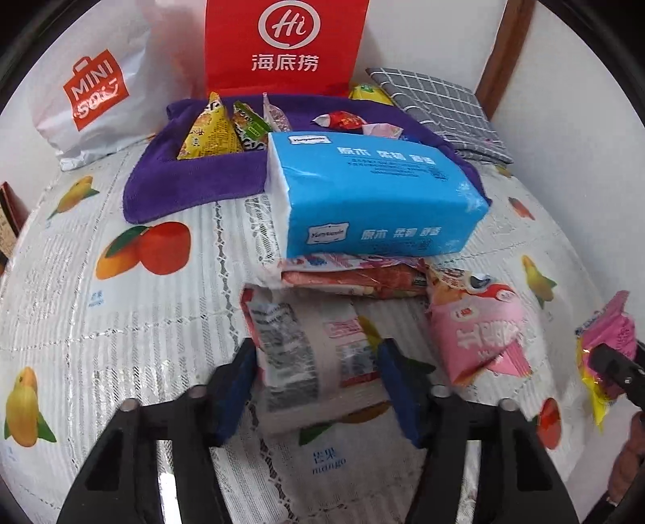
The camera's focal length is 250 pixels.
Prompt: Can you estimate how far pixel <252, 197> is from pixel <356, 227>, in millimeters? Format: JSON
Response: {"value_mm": 102}

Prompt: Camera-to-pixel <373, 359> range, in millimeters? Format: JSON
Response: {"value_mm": 112}

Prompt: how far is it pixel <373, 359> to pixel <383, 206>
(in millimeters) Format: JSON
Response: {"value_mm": 80}

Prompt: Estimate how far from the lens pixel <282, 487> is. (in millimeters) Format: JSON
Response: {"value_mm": 85}

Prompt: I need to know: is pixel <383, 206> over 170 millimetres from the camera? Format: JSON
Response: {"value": false}

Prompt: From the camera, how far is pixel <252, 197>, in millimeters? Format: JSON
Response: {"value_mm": 192}

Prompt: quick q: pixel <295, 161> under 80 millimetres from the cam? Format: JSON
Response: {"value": false}

